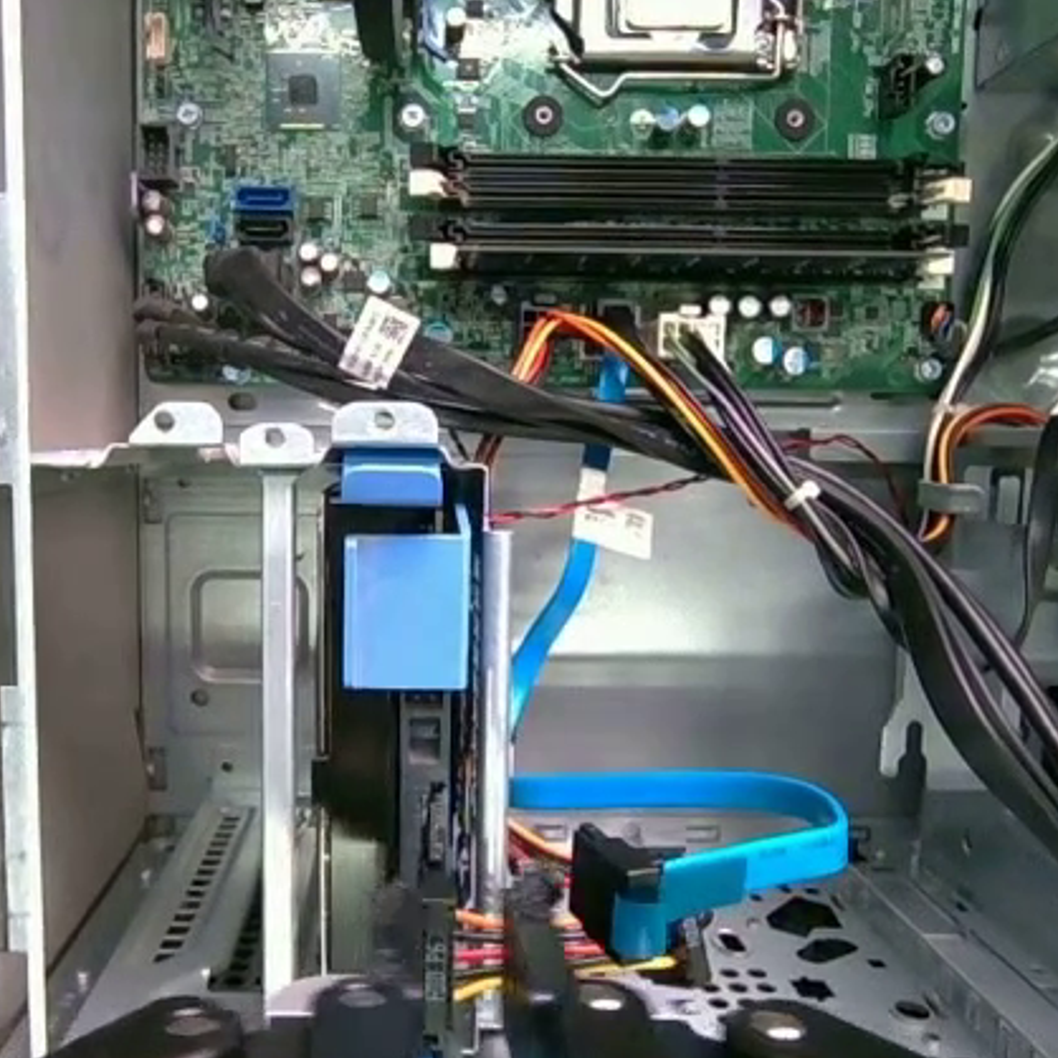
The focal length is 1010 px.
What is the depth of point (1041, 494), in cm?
24.0
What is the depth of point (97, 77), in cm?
26.2
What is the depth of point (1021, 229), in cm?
30.3
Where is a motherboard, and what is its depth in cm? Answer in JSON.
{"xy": [659, 125], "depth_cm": 28.9}
